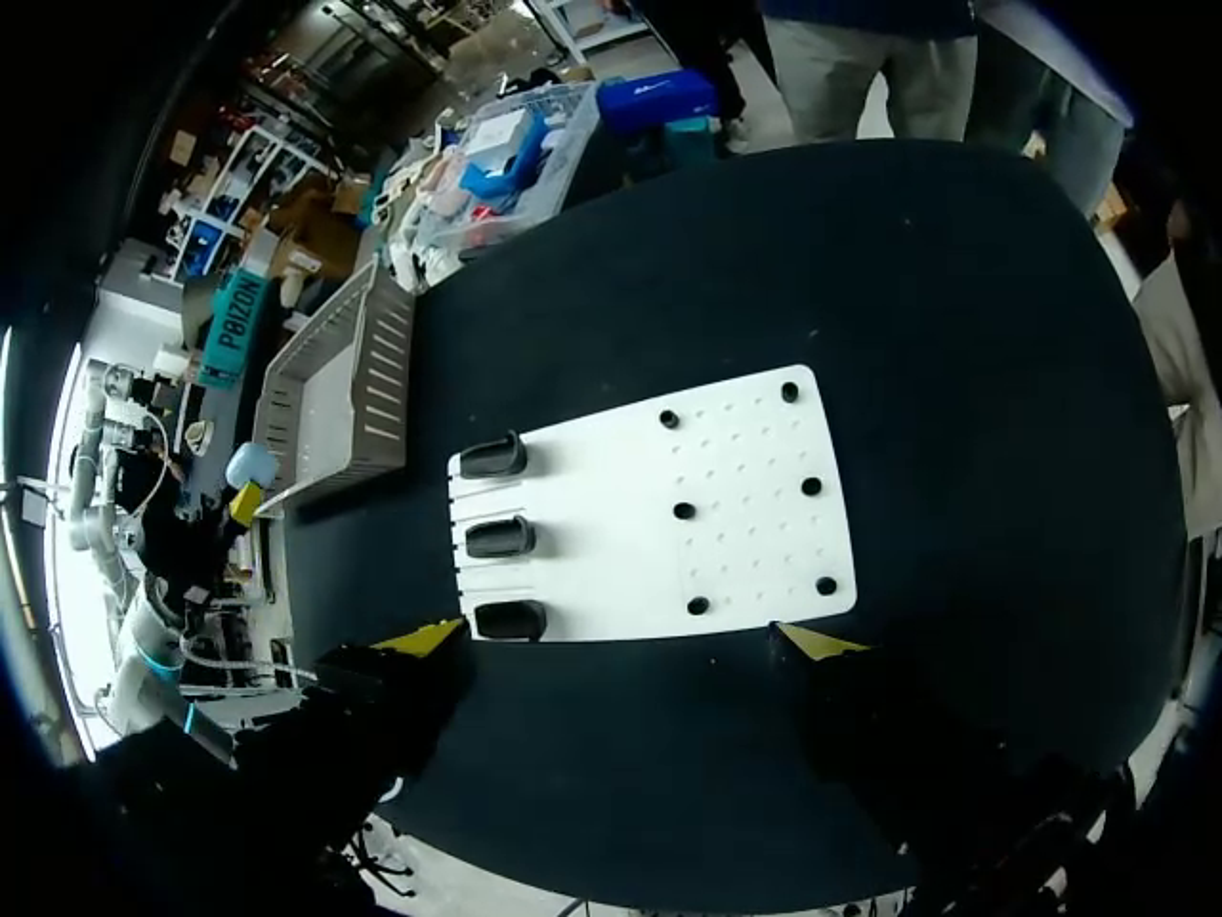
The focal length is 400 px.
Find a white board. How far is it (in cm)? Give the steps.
Location: (650, 505)
Edges: (627, 405), (666, 637)
Size in pixels = √((666 − 627)² + (637 − 405)²) = 235 px
Physical size ≈ 16.0 cm
Depth = focal length × physical size / size in pixels = 400 × 16.0 / 235 = 27.2 cm
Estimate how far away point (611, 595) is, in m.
0.27
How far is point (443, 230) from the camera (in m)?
0.51
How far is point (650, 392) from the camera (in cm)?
28.2
